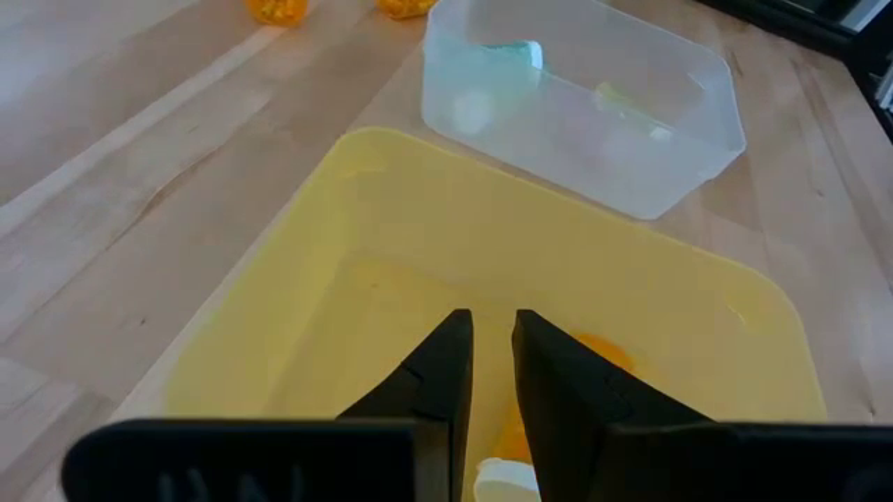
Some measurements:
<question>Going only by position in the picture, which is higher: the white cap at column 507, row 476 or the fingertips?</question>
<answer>The fingertips.</answer>
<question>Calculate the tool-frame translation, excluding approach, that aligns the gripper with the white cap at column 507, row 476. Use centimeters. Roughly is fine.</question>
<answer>1 cm right, 7 cm down.</answer>
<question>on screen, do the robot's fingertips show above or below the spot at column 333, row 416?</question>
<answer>Above.</answer>
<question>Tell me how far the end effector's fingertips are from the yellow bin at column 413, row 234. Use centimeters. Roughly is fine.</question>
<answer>Roughly 11 cm.</answer>
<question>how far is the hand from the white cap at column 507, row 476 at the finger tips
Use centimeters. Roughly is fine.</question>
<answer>Roughly 8 cm.</answer>
